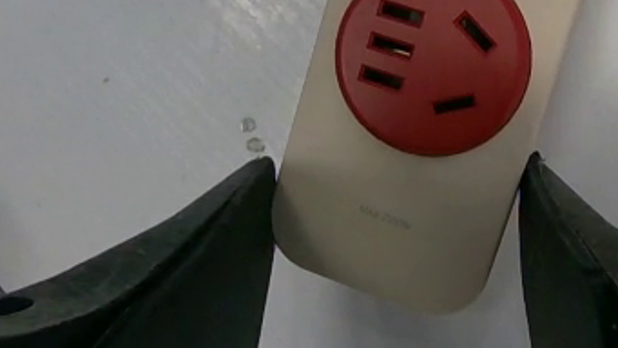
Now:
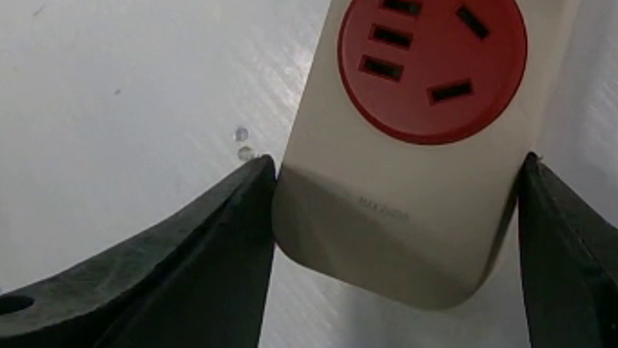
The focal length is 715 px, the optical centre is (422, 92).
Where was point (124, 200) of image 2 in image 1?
[126, 193]
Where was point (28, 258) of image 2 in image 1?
[27, 253]
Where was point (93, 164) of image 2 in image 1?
[87, 156]
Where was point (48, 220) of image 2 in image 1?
[44, 214]
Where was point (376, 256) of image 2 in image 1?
moved
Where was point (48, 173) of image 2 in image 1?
[37, 166]
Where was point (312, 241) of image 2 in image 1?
moved
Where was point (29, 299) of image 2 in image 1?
on the gripper
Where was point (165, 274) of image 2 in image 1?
on the gripper
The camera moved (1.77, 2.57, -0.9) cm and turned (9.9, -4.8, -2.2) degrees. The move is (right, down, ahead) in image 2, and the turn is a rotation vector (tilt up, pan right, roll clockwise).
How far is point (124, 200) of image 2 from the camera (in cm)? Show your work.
Same point in image 1: (126, 193)
Lens distortion: small
Without the rotation = (126, 193) rotated by (-9.9, 4.8, 2.2) degrees = (178, 308)
Parallax in y = 308 - 200 = 108 px
Pixels from centre = 308 - 92 = 216 px
Depth = (focal length * move down - pixels from centre * move ahead) / parallax = (715 * 2.57 - 216 * (-0.9)) / 108 = (1837.55 - (-194.4)) / 108 = 2031.95 / 108 = 18.8 cm
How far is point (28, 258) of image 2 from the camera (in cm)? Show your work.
Same point in image 1: (27, 253)
Lens distortion: small
Without the rotation = (27, 253) rotated by (-9.9, 4.8, 2.2) degrees = (75, 365)
Parallax in y = 365 - 258 = 107 px
Pixels from centre = 365 - 92 = 273 px
Depth = (focal length * move down - pixels from centre * move ahead) / parallax = (715 * 2.57 - 273 * (-0.9)) / 107 = (1837.55 - (-245.7)) / 107 = 2083.25 / 107 = 19.5 cm
